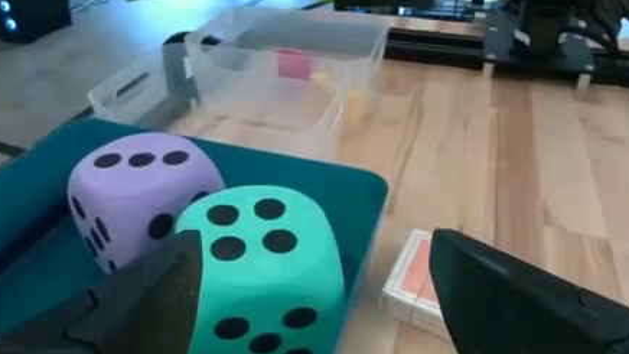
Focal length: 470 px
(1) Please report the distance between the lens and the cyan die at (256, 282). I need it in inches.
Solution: The depth is 8.3 inches.
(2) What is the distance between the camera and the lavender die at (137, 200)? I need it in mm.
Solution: Maybe 260 millimeters.
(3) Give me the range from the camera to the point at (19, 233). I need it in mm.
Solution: About 320 millimeters from the camera.
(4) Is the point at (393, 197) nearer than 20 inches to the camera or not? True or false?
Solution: true
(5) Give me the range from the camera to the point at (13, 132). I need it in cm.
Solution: That's 216.6 centimeters.
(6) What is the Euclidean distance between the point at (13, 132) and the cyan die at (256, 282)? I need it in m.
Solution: Somewhere around 2.444 meters.
